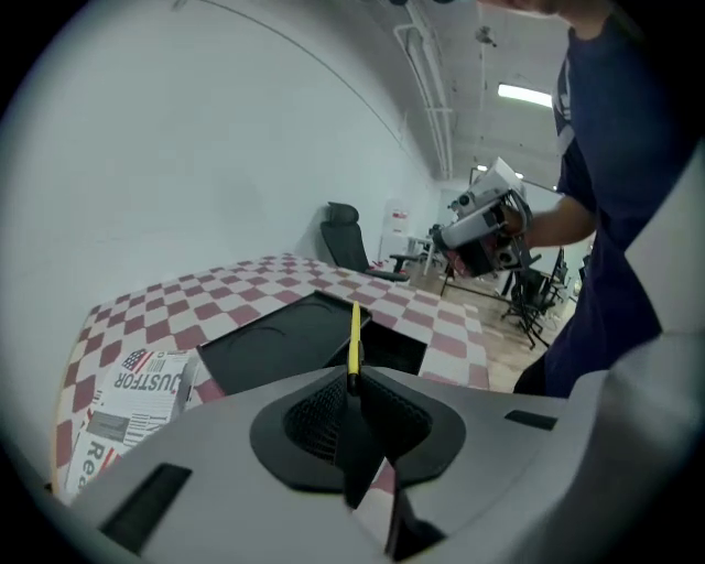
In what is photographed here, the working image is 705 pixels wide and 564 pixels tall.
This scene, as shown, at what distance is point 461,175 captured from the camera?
12.379ft

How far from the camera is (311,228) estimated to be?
1.107 metres

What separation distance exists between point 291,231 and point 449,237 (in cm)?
98.2

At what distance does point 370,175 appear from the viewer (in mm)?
1531

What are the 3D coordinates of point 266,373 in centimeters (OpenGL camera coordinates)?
(-9.7, -10.4, -16.4)

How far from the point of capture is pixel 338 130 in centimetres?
98.9

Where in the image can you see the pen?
[354, 339]

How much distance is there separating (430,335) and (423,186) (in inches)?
159.38

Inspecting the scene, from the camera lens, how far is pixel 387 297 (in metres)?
0.528

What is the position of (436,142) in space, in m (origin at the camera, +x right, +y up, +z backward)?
(1.635, 2.698, -2.414)

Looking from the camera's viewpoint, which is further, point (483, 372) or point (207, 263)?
point (207, 263)

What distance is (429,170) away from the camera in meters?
3.451

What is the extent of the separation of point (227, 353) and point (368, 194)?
177.3 centimetres

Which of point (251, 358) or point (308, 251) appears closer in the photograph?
point (251, 358)

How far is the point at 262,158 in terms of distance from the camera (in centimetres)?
66.4

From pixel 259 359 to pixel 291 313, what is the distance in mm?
110

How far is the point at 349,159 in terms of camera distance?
1.201 m

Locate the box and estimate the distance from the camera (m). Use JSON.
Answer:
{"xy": [274, 342], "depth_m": 0.213}
